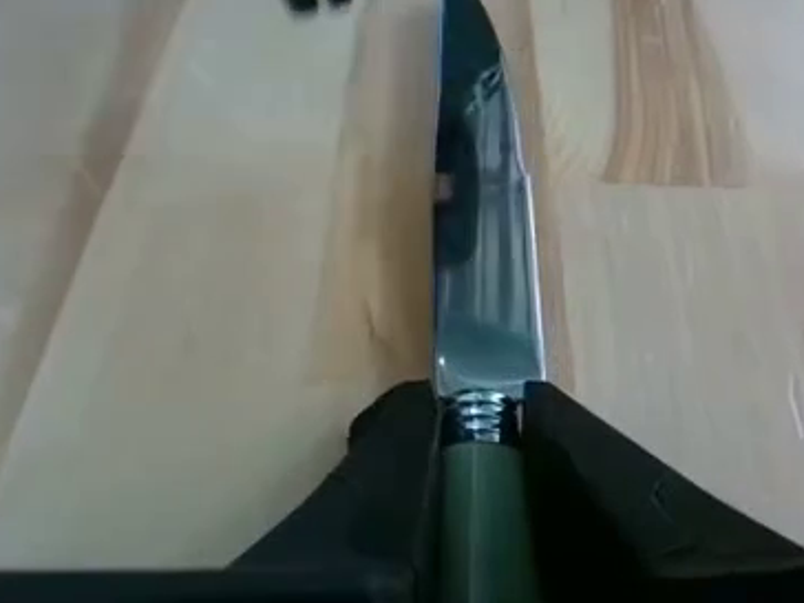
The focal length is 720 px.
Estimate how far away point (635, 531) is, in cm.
6.5
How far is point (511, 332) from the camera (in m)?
0.108
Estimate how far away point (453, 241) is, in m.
0.115
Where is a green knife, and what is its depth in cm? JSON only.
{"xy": [489, 352], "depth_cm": 10.6}
